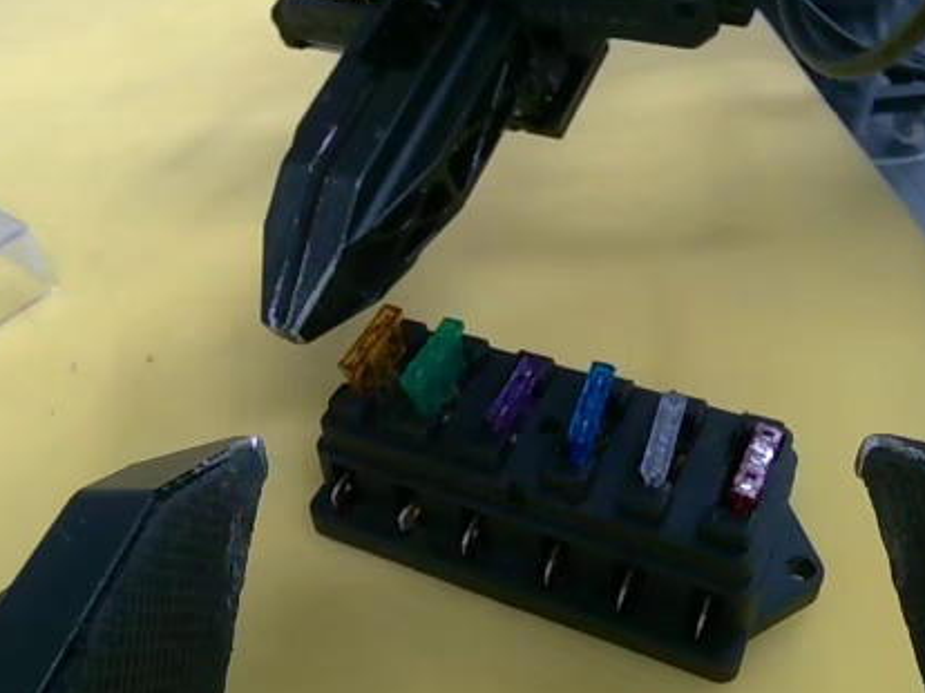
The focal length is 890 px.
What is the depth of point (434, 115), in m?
0.160
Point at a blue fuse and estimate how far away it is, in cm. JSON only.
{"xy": [586, 419], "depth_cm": 16.0}
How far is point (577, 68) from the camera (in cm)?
18.5
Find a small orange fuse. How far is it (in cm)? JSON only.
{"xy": [374, 358], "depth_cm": 17.2}
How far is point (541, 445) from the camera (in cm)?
16.6
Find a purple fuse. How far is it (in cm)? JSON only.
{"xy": [512, 399], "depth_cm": 16.7}
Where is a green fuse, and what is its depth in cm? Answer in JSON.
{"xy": [432, 374], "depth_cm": 16.8}
